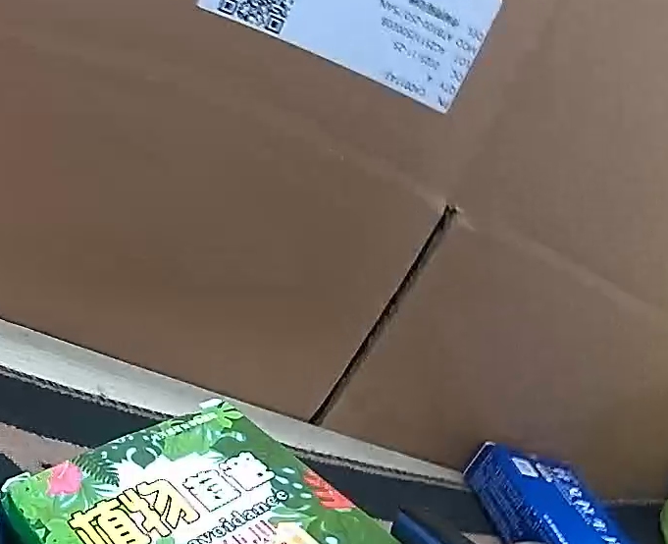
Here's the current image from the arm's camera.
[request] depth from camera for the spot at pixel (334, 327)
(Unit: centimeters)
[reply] About 26.8 cm
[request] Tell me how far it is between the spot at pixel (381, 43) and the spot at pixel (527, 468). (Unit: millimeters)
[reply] About 182 mm
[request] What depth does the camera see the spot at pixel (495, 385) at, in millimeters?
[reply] About 299 mm
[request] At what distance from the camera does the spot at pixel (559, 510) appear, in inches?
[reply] About 10.7 in
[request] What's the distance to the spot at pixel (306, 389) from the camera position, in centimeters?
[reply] About 27.8 cm
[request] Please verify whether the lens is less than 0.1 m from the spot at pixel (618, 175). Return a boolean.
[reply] False
